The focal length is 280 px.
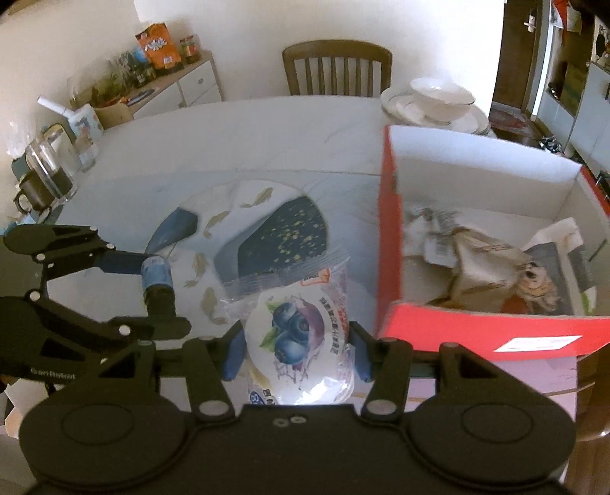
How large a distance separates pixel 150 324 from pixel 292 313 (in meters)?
0.09

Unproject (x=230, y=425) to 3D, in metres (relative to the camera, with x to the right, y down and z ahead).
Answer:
(-0.014, 0.035, 0.052)

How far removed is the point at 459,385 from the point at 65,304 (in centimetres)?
46.9

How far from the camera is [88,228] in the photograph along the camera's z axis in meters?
0.18

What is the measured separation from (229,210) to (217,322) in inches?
6.37

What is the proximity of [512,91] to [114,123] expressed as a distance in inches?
127.33

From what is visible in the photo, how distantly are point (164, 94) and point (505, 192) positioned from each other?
1.06m

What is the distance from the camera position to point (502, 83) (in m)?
1.83

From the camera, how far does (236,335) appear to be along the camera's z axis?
11.5 cm

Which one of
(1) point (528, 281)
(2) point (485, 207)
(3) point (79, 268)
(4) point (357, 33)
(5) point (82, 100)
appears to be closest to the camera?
(3) point (79, 268)

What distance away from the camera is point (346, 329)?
0.12m

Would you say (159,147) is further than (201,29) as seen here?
No

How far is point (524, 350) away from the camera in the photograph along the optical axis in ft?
0.58

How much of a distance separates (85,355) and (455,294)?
26.2 centimetres

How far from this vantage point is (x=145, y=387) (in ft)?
0.19

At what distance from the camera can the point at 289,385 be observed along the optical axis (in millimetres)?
112

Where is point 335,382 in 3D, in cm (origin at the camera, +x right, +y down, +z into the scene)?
(1.5, 5.2, 11.1)

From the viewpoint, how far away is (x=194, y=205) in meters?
0.39

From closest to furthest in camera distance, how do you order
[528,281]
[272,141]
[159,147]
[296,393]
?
1. [296,393]
2. [528,281]
3. [272,141]
4. [159,147]

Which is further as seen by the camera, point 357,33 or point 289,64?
point 289,64

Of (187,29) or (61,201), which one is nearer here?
(61,201)

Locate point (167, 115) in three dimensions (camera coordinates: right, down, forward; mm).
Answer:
(-362, -397, 651)

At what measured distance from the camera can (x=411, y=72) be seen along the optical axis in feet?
3.08
